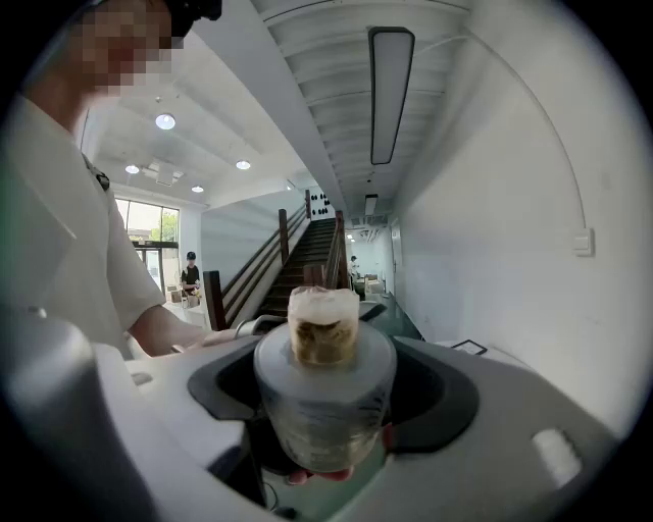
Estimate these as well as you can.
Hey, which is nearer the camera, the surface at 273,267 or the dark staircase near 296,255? The surface at 273,267.
